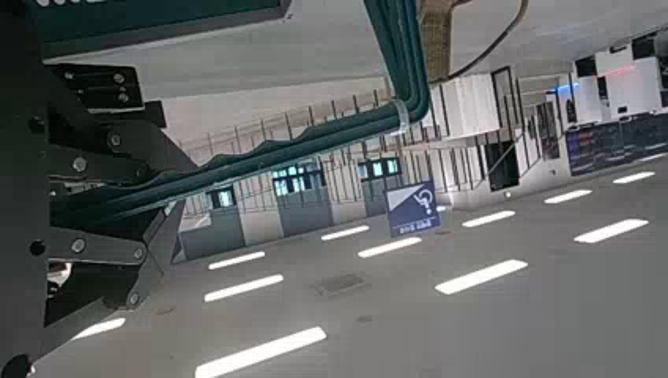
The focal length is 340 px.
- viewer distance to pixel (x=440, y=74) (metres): 1.77
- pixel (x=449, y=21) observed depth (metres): 1.67
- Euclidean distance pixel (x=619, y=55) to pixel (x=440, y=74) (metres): 5.10
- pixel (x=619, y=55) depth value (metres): 5.02
